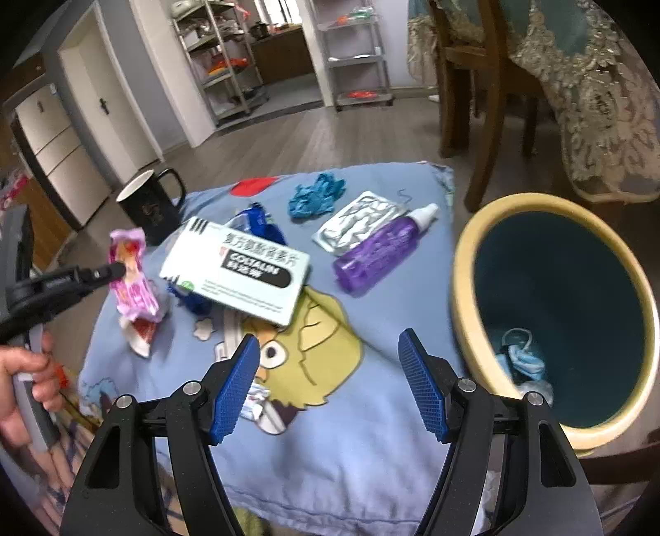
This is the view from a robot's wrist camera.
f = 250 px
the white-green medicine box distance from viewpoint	0.213 metres
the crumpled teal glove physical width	0.040 metres
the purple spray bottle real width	0.036 metres
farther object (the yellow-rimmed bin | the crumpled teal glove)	the crumpled teal glove
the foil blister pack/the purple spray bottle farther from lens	the foil blister pack
